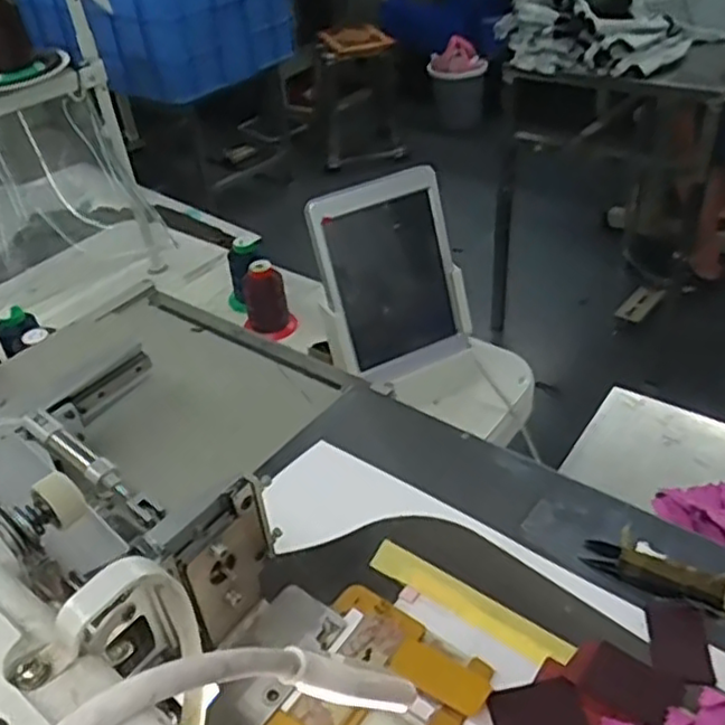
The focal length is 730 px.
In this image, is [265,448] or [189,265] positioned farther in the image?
[189,265]

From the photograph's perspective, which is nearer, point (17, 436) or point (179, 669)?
point (179, 669)

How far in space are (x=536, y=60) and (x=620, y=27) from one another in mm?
263

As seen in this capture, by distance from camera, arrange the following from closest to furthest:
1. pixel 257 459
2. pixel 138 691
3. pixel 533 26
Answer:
pixel 138 691, pixel 257 459, pixel 533 26

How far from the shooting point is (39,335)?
0.800 m

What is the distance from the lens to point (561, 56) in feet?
5.954

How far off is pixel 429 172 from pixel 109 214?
52.5 cm

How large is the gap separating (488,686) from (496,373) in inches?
17.93

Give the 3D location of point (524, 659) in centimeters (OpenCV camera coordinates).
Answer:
(10.0, 18.3, 45.2)

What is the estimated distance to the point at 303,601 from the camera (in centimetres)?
48.4

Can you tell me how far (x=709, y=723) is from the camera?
1.352 ft

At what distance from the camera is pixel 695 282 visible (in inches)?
85.75

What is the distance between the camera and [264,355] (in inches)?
29.40

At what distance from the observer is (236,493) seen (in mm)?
439

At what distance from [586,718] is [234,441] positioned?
35.5 centimetres

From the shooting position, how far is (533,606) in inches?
19.01

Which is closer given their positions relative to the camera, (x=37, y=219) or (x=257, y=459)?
(x=257, y=459)

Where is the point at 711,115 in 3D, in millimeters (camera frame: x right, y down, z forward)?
(825, -584, 1733)

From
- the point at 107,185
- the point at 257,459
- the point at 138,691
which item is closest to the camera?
the point at 138,691

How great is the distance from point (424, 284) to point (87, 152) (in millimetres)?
507

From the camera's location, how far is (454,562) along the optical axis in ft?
1.681

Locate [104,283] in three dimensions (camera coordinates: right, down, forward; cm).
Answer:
(-37.9, -11.6, 107.5)

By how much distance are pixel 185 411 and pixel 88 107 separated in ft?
1.699
